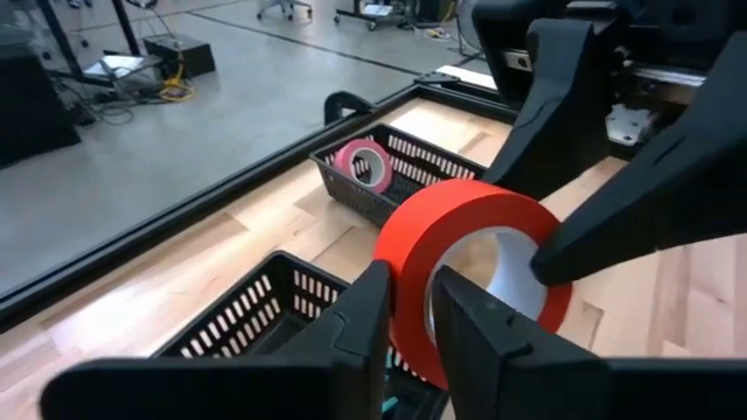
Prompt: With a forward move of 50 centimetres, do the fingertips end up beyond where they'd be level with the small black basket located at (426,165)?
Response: yes

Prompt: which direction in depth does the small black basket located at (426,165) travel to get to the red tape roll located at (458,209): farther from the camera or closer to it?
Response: closer

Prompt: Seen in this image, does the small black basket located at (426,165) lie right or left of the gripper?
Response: right

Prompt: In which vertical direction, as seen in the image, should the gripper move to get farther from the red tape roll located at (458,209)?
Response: down

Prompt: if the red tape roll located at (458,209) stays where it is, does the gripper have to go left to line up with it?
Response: no

